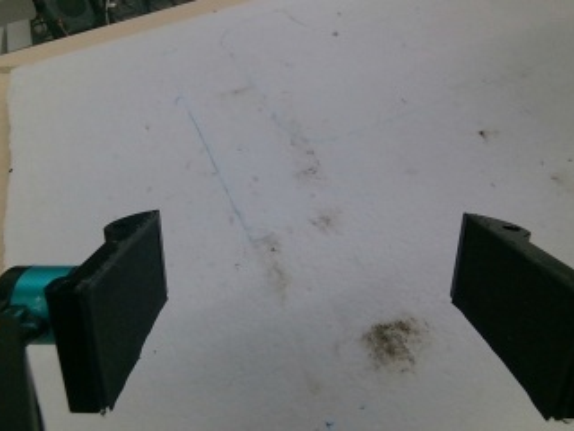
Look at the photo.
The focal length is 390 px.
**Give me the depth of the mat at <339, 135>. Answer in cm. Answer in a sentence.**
Seen from the camera, the mat at <339, 135> lies at a depth of 26.6 cm.

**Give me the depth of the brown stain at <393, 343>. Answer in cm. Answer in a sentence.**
Seen from the camera, the brown stain at <393, 343> lies at a depth of 18.3 cm.

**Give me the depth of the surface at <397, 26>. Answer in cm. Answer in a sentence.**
Seen from the camera, the surface at <397, 26> lies at a depth of 34.6 cm.

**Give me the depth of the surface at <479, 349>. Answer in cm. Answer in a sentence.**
Seen from the camera, the surface at <479, 349> lies at a depth of 18.1 cm.

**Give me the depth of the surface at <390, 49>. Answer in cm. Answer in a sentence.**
Seen from the camera, the surface at <390, 49> lies at a depth of 32.5 cm.

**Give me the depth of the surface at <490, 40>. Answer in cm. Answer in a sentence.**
Seen from the camera, the surface at <490, 40> lies at a depth of 32.7 cm.

